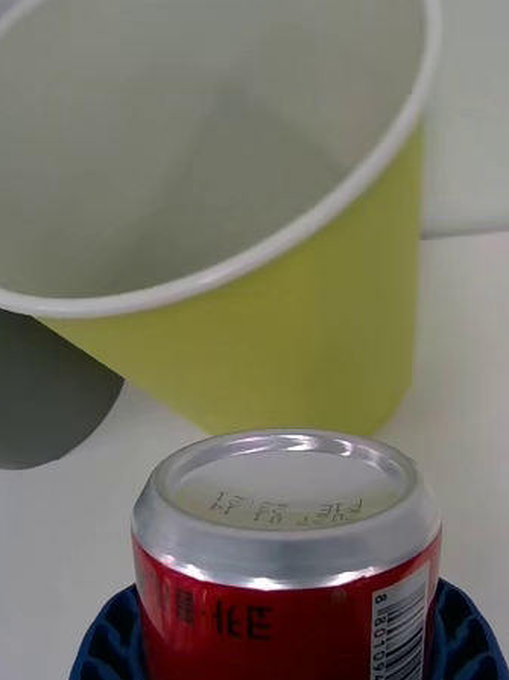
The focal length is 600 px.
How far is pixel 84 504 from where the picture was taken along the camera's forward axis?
0.408 meters

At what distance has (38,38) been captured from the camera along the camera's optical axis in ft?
0.976

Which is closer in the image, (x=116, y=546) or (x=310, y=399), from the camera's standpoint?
(x=310, y=399)

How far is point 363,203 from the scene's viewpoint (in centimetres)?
18.0

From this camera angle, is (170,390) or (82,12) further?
(82,12)

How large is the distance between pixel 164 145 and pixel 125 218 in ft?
0.159

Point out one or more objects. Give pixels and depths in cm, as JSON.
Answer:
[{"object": "light green bin", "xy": [283, 341], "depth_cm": 21.4}, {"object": "can", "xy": [286, 591], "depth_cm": 8.7}]

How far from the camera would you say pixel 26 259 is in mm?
309

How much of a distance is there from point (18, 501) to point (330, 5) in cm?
36.3

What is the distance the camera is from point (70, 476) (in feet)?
1.384

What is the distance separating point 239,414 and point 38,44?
20.0 cm

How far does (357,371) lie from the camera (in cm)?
26.9

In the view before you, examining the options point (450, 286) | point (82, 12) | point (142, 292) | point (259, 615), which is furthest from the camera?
point (450, 286)

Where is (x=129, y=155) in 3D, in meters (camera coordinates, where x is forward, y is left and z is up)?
(0.352, 0.070, 0.104)

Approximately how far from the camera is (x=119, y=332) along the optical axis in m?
0.192

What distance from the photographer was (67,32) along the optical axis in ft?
0.982

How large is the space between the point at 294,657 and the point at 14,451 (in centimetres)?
35.7

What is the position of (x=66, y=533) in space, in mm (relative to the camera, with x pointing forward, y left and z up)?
(401, 128, -131)
